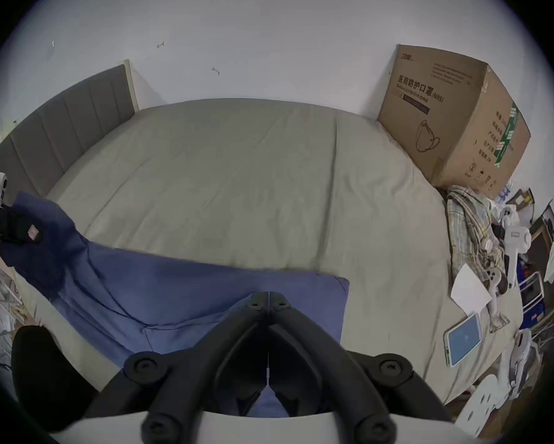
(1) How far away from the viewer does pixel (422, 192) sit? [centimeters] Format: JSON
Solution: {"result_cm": 41.4}
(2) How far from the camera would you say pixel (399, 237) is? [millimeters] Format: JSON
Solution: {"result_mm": 301}
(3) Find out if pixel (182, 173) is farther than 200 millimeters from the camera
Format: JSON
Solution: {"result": true}
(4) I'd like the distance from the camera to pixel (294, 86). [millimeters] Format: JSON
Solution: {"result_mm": 742}
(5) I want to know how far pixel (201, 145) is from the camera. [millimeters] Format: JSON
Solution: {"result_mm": 443}
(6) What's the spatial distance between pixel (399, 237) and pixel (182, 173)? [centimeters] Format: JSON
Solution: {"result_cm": 48.0}
